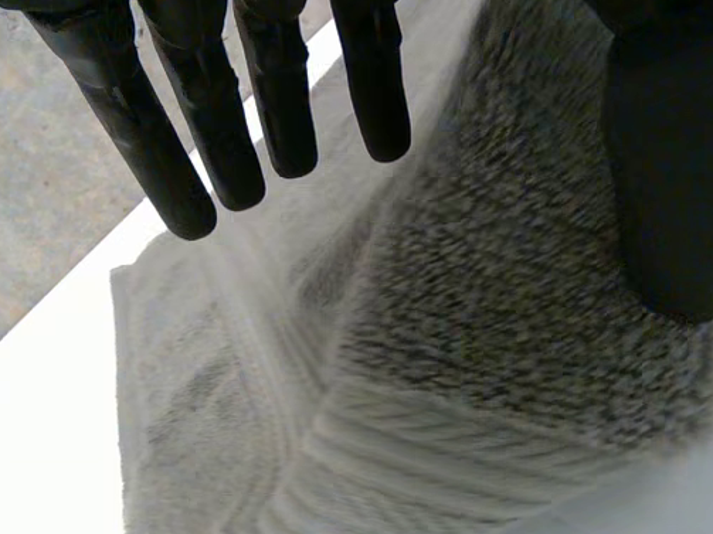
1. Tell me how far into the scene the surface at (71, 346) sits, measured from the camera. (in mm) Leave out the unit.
412
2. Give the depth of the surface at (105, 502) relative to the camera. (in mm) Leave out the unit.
261
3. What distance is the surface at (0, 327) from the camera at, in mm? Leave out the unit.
537
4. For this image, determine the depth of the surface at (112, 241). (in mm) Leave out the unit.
516
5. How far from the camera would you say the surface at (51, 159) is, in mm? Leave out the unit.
503
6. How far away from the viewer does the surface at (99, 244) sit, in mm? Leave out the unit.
536
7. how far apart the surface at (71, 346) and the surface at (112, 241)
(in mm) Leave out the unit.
133
